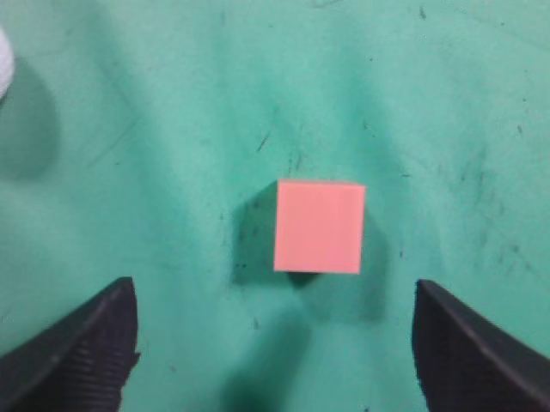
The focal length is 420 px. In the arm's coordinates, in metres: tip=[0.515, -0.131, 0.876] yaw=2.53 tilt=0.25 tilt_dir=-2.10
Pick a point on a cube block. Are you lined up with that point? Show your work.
Cube block: pixel (319, 227)
Spot straight below the gripper: (273, 247)
Offset right in the picture ~ 0.016 m
Offset up in the picture ~ 0.008 m
Picture right, in the arm's axes = (cos(yaw), sin(yaw)) = (cos(2.53), sin(2.53)) = (-0.819, 0.574)
Picture up, in the arm's axes = (-sin(yaw), cos(yaw)) = (-0.574, -0.819)
Move = offset right * picture right + offset up * picture up = 0.016 * (-0.819, 0.574) + 0.008 * (-0.574, -0.819) = (-0.018, 0.003) m
Target = tip + move = (0.515, -0.131) + (-0.018, 0.003) = (0.497, -0.128) m
Length of the move = sqrt((-0.018)**2 + 0.003**2) = 0.018 m
Lined up (within 0.02 m)? 0.018 < 0.02, so yes
